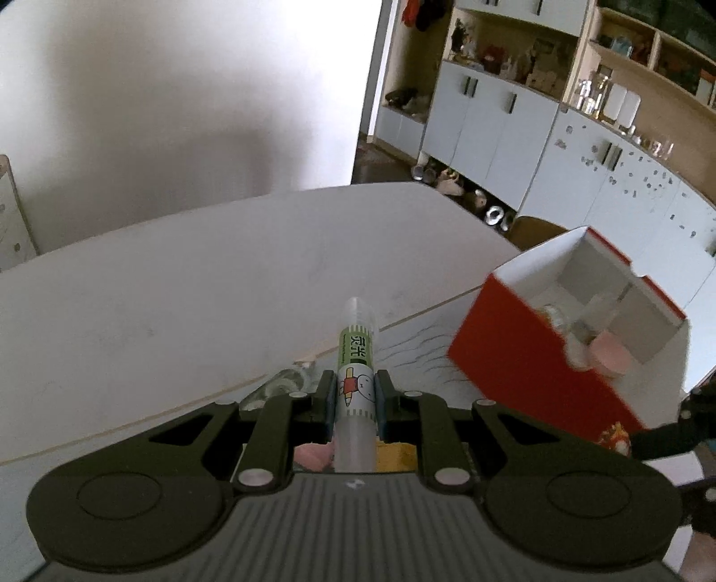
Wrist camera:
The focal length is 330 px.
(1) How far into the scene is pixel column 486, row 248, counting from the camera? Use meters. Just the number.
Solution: 0.476
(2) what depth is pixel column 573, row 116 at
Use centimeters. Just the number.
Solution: 140.6
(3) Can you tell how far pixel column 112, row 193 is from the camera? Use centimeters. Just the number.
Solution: 83.6
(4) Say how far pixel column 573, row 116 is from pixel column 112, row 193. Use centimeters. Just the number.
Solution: 224.4
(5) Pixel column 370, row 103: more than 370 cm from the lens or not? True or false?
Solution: False.
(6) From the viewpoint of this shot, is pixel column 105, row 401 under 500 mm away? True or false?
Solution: True.
